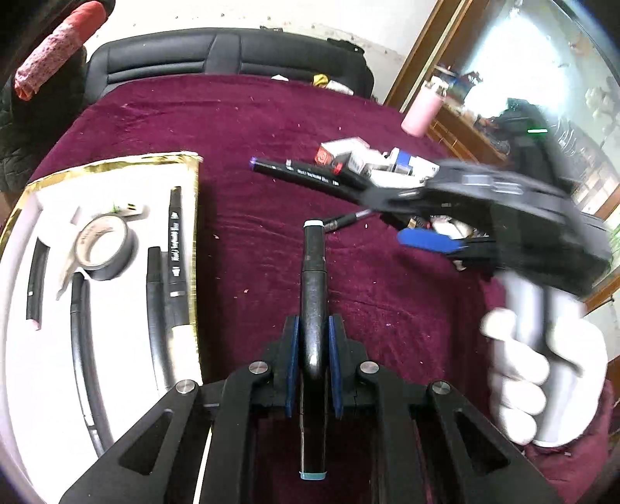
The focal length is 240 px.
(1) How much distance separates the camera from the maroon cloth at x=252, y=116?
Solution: 32.9cm.
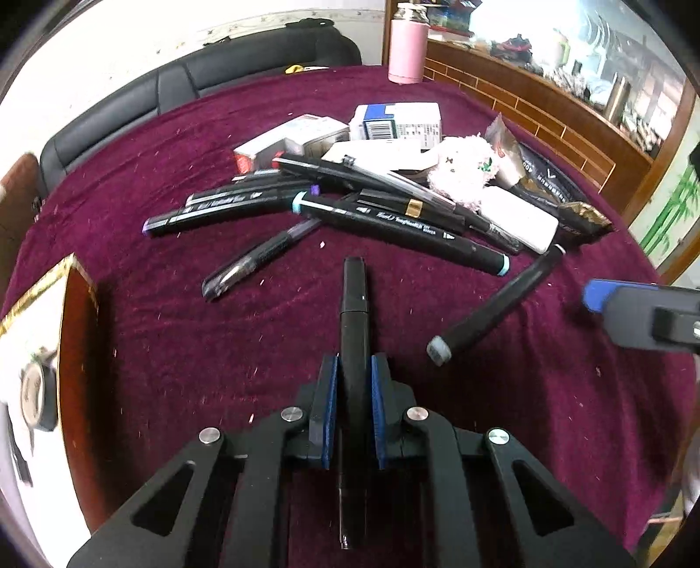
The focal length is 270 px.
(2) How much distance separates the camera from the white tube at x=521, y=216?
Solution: 15.0cm.
